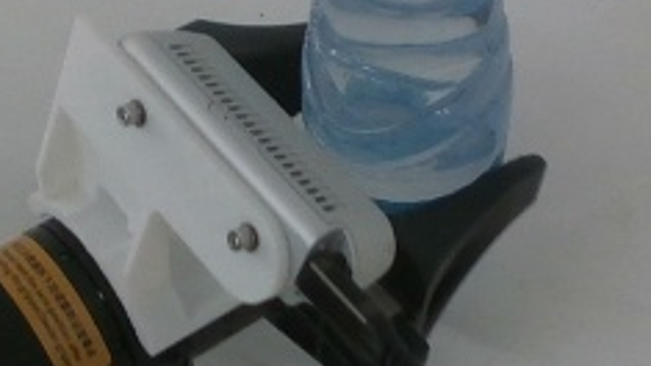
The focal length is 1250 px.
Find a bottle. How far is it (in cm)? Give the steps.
Location: (405, 45)
Opposite edges: (308, 22), (505, 22)
Apparent size = 505 - 308 = 197 px
Actual size ≈ 5.5 cm
Distance = focal length * actual size / apparent size = 1250 * 5.5 / 197 = 34.9 cm
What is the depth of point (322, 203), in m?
0.289
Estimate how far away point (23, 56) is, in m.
0.507
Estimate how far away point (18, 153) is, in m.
0.483
